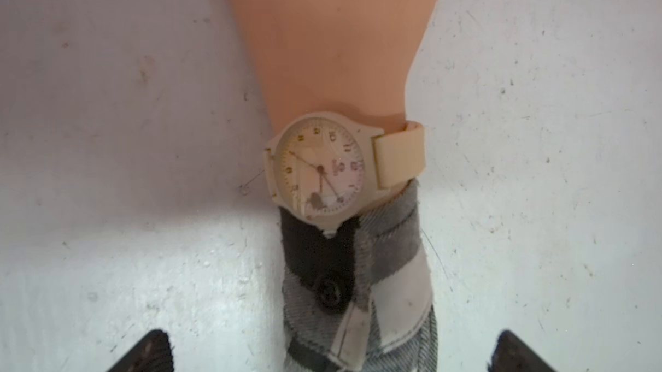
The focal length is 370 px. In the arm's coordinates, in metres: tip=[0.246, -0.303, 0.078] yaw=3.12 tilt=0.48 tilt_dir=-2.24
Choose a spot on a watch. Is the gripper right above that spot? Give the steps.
Watch: at (318, 170)
Where the gripper would land: (301, 306)
Gap right in the picture ~ 0.004 m
Gap up in the picture ~ 0.042 m
Picture right, in the arm's axes = (cos(yaw), sin(yaw)) = (cos(3.12), sin(3.12)) = (-1.000, 0.022)
Picture up, in the arm's axes = (-sin(yaw), cos(yaw)) = (-0.022, -1.000)
Move = gap right * picture right + gap up * picture up = 0.004 * (-1.000, 0.022) + 0.042 * (-0.022, -1.000) = (-0.005, -0.042) m
New position = tip + move = (0.246, -0.303) + (-0.005, -0.042) = (0.241, -0.345) m
Distance to move = sqrt((-0.005)**2 + (-0.042)**2) = 0.042 m
Lined up (within 0.02 m)? 0.042 >= 0.02, so no
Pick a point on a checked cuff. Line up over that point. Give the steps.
Checked cuff: at (367, 269)
Where the gripper would land: (301, 306)
Gap right in the picture ~ 0.019 m
Gap up in the picture ~ 0.013 m
Picture right, in the arm's axes = (cos(yaw), sin(yaw)) = (cos(3.12), sin(3.12)) = (-1.000, 0.022)
Picture up, in the arm's axes = (-sin(yaw), cos(yaw)) = (-0.022, -1.000)
Move = gap right * picture right + gap up * picture up = 0.019 * (-1.000, 0.022) + 0.013 * (-0.022, -1.000) = (-0.019, -0.013) m
New position = tip + move = (0.246, -0.303) + (-0.019, -0.013) = (0.227, -0.316) m
Distance to move = sqrt((-0.019)**2 + (-0.013)**2) = 0.023 m
Lined up already (within 0.02 m)? 0.023 >= 0.02, so no
